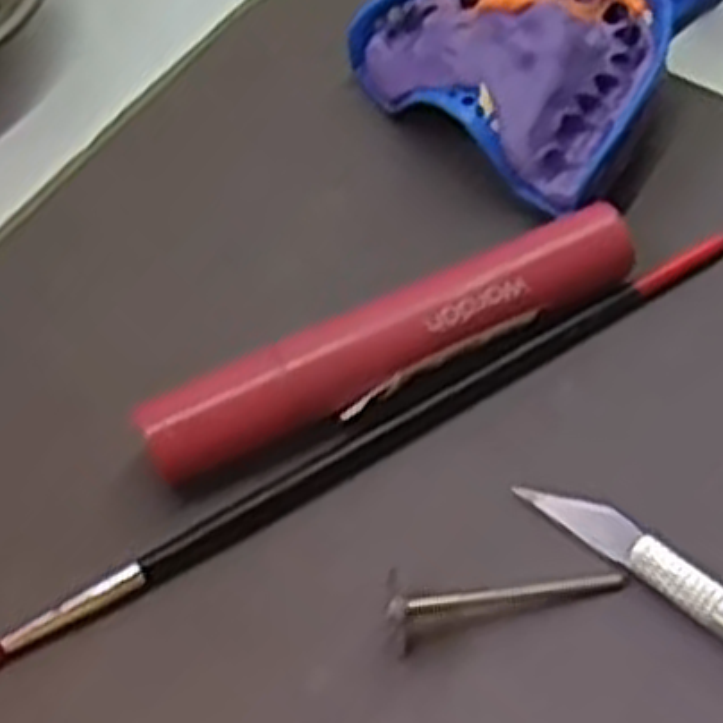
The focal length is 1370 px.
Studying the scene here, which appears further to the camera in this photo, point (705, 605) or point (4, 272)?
point (4, 272)

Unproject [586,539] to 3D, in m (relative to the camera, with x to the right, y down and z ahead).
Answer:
(0.043, 0.034, 0.259)

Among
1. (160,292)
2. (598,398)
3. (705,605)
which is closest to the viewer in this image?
(705,605)

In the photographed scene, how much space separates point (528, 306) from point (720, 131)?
0.258 feet

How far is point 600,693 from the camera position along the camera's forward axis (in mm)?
244

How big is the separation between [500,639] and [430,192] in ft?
0.351

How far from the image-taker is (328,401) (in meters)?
0.272

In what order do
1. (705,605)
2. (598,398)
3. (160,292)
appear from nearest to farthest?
1. (705,605)
2. (598,398)
3. (160,292)

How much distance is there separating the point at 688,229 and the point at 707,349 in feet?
0.112

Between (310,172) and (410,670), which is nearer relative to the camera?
(410,670)

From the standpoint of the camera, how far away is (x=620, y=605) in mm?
252

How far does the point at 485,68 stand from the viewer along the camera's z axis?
30.1cm

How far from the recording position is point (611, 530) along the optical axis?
0.257 metres

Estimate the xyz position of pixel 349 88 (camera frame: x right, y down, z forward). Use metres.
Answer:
(-0.003, -0.066, 0.332)

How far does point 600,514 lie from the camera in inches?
10.19

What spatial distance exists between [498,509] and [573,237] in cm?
5.9

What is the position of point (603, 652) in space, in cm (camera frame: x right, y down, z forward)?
(4.4, 5.3, 24.8)

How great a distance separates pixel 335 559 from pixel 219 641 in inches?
1.03

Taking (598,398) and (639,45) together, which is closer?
(598,398)

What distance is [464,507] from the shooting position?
0.265m

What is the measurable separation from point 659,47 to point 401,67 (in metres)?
0.060

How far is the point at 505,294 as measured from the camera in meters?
0.276

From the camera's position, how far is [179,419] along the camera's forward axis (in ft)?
0.869
